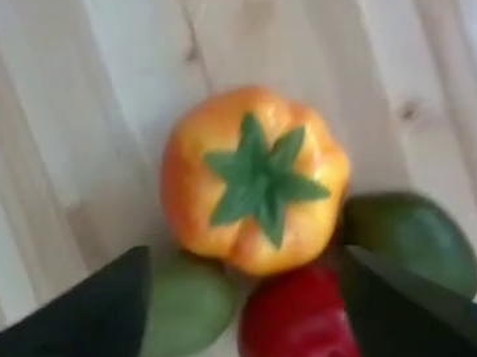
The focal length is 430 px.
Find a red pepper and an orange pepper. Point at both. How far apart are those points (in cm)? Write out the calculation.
Red pepper: pixel (298, 344), depth ~ 17.5 cm
Orange pepper: pixel (254, 178), depth ~ 16.2 cm
Offset in the image plane ~ 7.0 cm
Depth offset = 17.5 - 16.2 = 1.3 cm
Distance = sqrt(offset in the image plane**2 + depth offset**2) = sqrt(7.0**2 + 1.3**2) = 7.1 cm
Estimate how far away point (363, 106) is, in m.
0.23
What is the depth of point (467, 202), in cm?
24.0
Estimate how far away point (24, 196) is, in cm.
21.0
